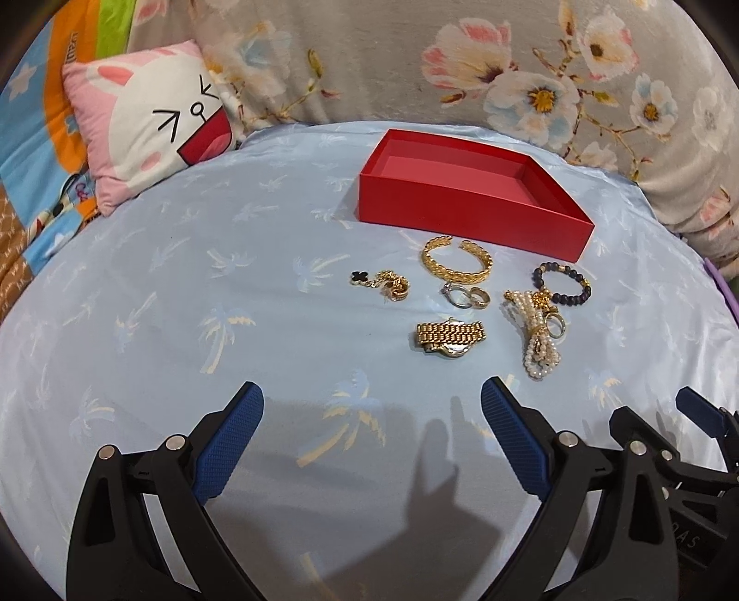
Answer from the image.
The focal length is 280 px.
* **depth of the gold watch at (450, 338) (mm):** 160
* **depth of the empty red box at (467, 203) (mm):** 228
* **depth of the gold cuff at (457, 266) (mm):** 226
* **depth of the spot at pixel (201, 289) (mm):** 190
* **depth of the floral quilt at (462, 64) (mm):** 392
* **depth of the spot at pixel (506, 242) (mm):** 246
